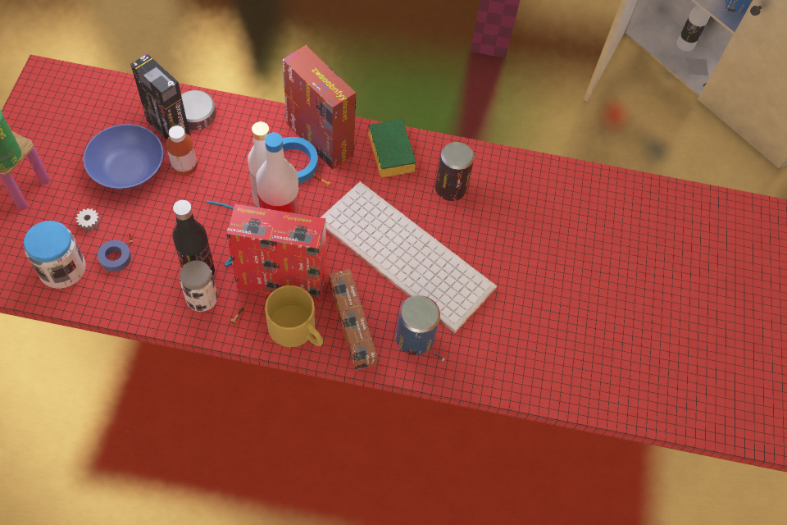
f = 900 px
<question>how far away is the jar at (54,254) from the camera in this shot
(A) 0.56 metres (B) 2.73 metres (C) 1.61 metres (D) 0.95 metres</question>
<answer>(C) 1.61 metres</answer>
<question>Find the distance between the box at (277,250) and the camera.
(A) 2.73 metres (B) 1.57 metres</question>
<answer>(B) 1.57 metres</answer>
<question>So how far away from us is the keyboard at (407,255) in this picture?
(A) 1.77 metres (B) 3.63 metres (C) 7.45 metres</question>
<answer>(A) 1.77 metres</answer>
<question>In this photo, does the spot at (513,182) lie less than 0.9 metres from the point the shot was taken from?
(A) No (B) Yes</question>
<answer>(A) No</answer>
